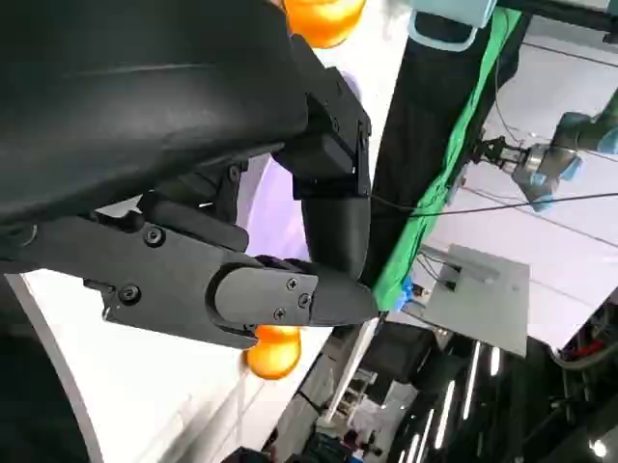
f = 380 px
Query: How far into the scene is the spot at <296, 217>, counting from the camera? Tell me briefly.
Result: Roughly 39 centimetres from the viewpoint.
